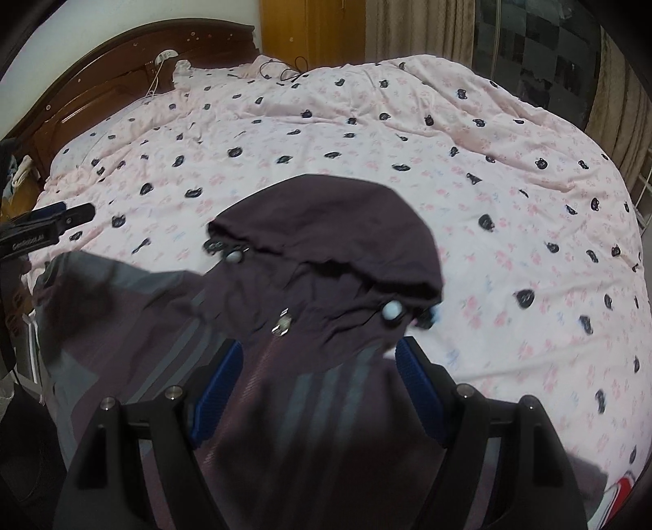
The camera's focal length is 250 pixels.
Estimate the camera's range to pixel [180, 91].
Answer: Somewhere near 72.7 cm.
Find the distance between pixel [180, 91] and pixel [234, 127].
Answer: Straight line: 54.6 cm.
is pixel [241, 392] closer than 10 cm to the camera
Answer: Nope
